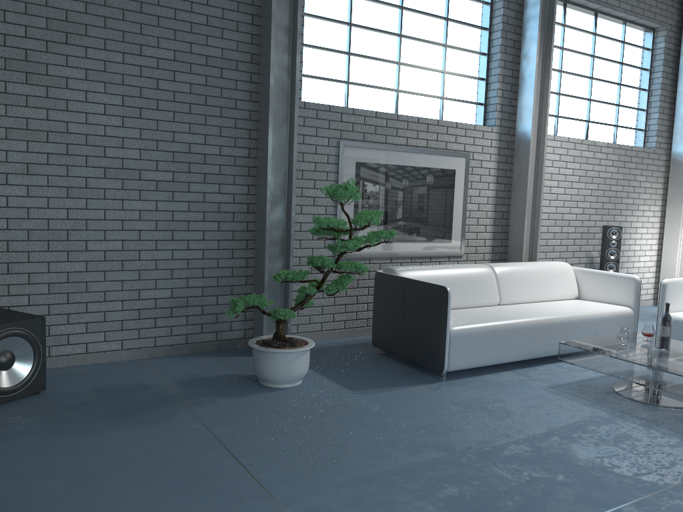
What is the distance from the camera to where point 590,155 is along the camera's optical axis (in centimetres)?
677

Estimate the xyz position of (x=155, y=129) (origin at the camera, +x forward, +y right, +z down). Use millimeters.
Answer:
(4227, -1332, -903)

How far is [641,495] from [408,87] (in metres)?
4.06

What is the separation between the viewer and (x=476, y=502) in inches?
96.0

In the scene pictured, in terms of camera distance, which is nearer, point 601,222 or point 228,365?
point 228,365

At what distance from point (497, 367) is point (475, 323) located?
1.68 feet

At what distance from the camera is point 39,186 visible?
12.7 feet

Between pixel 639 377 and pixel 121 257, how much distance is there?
3.55 meters

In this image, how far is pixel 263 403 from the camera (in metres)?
3.51

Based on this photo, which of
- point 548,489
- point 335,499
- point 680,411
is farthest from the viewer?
point 680,411

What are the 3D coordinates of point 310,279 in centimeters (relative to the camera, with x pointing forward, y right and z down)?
(502, -26, 20)

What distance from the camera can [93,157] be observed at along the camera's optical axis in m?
4.03

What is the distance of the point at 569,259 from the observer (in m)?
6.77

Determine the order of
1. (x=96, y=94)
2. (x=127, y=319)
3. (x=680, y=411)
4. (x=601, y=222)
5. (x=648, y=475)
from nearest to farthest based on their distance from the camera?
(x=648, y=475), (x=680, y=411), (x=96, y=94), (x=127, y=319), (x=601, y=222)

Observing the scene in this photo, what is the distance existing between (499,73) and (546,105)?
1.86 ft

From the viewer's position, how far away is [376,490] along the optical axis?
8.23ft

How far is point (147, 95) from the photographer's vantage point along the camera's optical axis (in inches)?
164

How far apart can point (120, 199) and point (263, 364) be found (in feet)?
5.13

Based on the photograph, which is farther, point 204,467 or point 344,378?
point 344,378

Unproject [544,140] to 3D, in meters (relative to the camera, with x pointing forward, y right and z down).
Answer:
(5.92, 2.03, -1.16)

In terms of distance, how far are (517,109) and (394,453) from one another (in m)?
4.19

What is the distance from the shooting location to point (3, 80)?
3.71 m

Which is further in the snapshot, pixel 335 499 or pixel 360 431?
pixel 360 431
